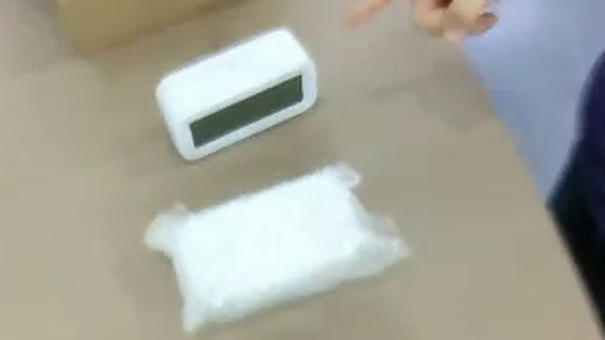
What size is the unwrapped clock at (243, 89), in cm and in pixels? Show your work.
Physical size ≈ 13.6 cm
Edges: (164, 125), (311, 60)
Size in the image = √((311 - 164)² + (125 - 60)²) = 161 px
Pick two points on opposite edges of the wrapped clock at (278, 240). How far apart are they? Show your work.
Physical size ≈ 15.4 cm
Edges: (175, 274), (369, 212)
Size in the image = √((369 - 175)² + (274 - 212)²) = 204 px
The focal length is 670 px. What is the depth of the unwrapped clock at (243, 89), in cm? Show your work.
Distance from the camera = focal length × physical size / size in the image = 670 × 13.6 / 161 = 56.6 cm
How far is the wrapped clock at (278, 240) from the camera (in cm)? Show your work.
Distance from the camera = focal length × physical size / size in the image = 670 × 15.4 / 204 = 50.6 cm
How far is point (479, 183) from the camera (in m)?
0.560
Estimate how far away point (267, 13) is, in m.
0.675
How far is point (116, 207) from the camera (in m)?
0.589
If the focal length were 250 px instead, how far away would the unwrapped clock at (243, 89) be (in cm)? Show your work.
Distance from the camera = focal length × physical size / size in the image = 250 × 13.6 / 161 = 21.1 cm
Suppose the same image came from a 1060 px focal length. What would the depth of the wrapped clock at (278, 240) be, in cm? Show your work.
Distance from the camera = focal length × physical size / size in the image = 1060 × 15.4 / 204 = 80.0 cm
